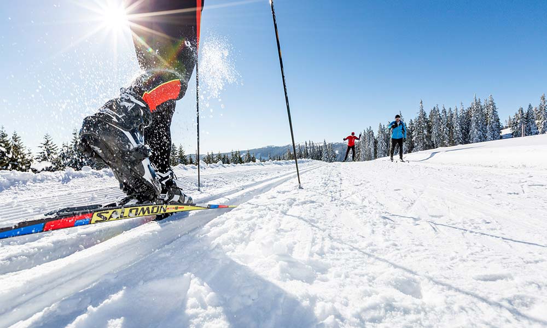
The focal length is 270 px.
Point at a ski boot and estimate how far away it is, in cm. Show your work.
Position in the image: (122, 145)
Opposite edges: (107, 101), (143, 202)
Size in the image = √((143 - 107)² + (202 - 101)²) = 107 px
Actual size ≈ 27.4 cm
Distance from the camera = focal length · actual size / size in the image = 270 · 27.4 / 107 = 69.1 cm
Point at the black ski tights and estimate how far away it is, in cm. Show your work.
Position in the image: (160, 136)
Opposite edges: (158, 171), (164, 102)
Size in the image = √((164 - 158)² + (171 - 102)²) = 69 px
Actual size ≈ 22.6 cm
Distance from the camera = focal length · actual size / size in the image = 270 · 22.6 / 69 = 88.4 cm
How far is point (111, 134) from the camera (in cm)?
65.1
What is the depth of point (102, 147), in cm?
66.5
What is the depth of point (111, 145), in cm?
66.0
